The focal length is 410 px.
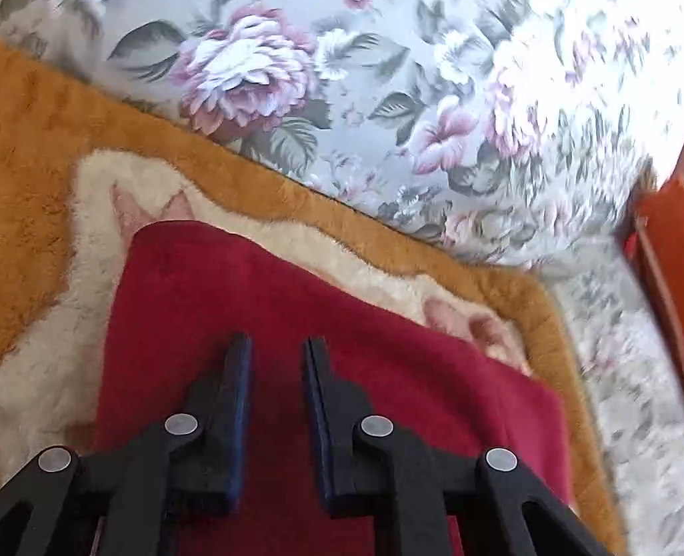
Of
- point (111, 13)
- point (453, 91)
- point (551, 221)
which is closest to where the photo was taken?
point (111, 13)

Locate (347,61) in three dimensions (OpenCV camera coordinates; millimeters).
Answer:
(7, -133, 231)

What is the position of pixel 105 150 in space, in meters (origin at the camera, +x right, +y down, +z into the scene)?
(-0.110, -0.060, 0.164)

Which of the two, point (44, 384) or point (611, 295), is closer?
point (44, 384)

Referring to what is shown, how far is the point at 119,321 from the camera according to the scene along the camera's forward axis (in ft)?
0.36

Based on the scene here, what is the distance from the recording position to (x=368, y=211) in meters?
0.32

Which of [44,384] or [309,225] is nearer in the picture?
[44,384]

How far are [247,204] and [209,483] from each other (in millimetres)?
172

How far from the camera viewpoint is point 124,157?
6.75 inches

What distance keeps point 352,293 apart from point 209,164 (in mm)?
109

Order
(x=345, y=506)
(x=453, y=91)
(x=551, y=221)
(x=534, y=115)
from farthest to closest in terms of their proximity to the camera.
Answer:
(x=551, y=221) → (x=534, y=115) → (x=453, y=91) → (x=345, y=506)

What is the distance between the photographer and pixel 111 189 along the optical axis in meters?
0.15

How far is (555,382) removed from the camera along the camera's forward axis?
0.35m

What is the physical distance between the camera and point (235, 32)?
7.61 inches

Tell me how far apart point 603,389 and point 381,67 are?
14.65 inches

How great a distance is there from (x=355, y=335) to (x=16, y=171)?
0.501 ft

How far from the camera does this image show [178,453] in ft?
0.23

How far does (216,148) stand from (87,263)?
12.5 cm

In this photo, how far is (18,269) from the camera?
10.5cm

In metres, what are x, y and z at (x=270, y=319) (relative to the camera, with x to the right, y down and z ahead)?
(-0.025, 0.015, 0.143)

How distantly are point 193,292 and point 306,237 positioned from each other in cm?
11.8

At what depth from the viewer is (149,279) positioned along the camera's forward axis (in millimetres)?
123

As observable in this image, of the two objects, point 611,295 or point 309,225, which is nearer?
point 309,225
